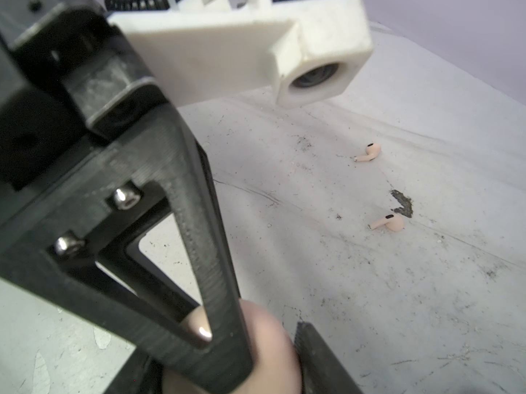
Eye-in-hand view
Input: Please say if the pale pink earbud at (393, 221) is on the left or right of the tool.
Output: right
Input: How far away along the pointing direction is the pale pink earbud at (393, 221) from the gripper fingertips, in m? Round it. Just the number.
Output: 0.14
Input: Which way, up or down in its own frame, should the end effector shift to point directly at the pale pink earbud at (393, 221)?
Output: down
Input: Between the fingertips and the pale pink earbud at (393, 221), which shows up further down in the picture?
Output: the fingertips
